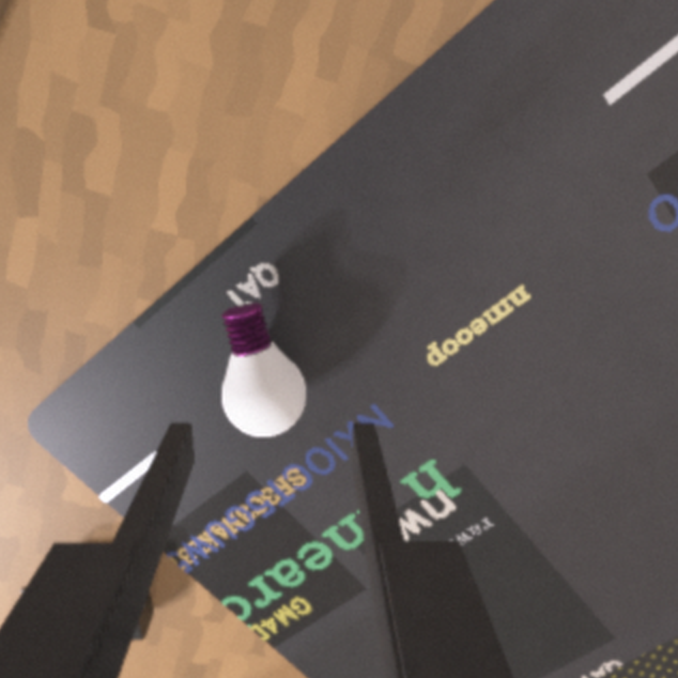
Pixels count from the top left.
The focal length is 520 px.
The hand-frame displacement from the fingertips to the bulb is 0.7 cm left, 0.6 cm up and 3.6 cm forward.
The remaining forward travel before the fingers are even with the spot at pixel (54,146) is 7.1 cm.
Measured at the fingertips, my distance to the spot at pixel (546,617) is 21.1 cm.
For the TCP to aim directly at the spot at pixel (54,146), the required in-plane correction is 8.9 cm left and 9.1 cm up.
